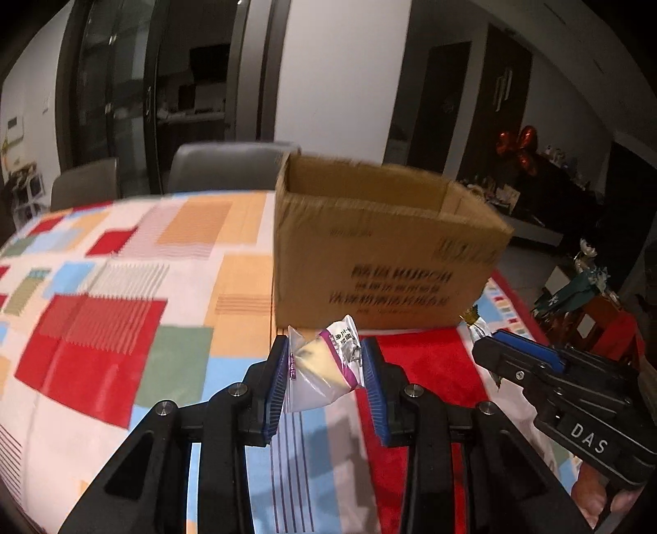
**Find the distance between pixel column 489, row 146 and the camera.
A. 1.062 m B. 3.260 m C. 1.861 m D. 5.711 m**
C

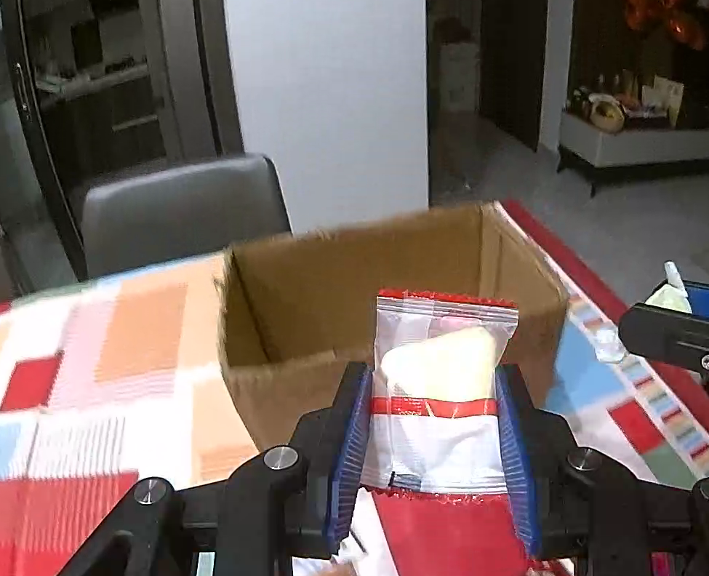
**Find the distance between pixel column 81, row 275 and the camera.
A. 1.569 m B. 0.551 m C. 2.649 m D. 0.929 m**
A

